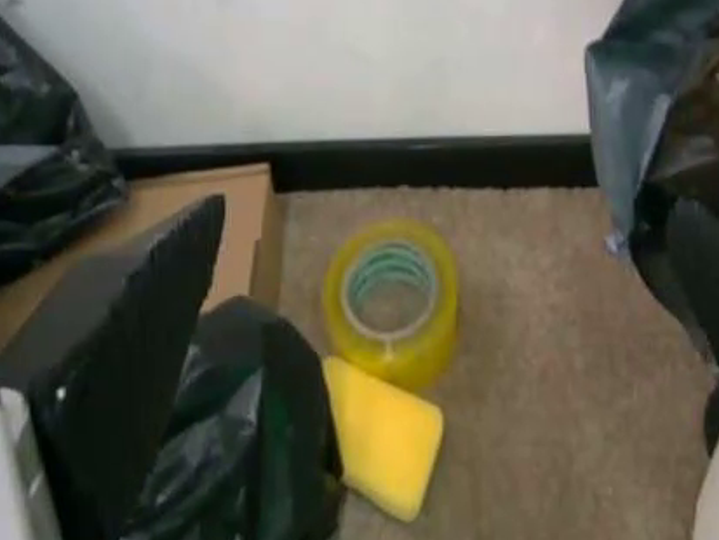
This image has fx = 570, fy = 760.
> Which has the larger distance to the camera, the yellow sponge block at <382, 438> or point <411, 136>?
Point <411, 136>
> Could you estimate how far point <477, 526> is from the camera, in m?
0.438 m
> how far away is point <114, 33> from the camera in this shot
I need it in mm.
533 mm
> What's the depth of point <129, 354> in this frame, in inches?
3.6 in
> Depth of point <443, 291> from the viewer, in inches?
19.3 in
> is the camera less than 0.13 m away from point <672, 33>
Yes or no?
No
